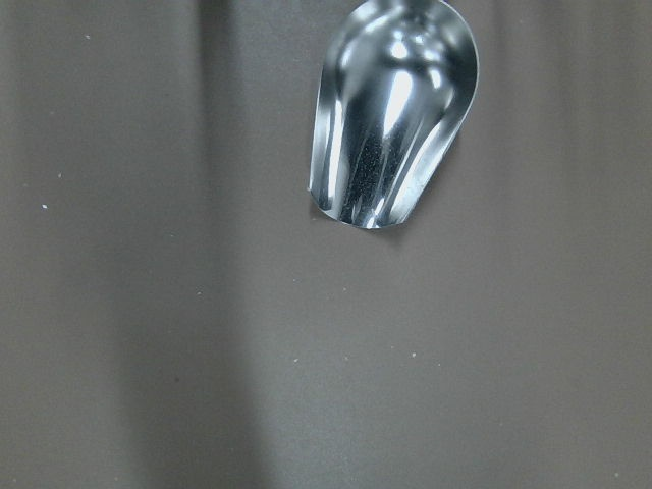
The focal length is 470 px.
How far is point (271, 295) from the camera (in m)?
0.328
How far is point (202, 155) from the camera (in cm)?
32.2
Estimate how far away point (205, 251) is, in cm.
32.5
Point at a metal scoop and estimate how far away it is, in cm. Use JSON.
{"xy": [392, 113], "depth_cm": 30.1}
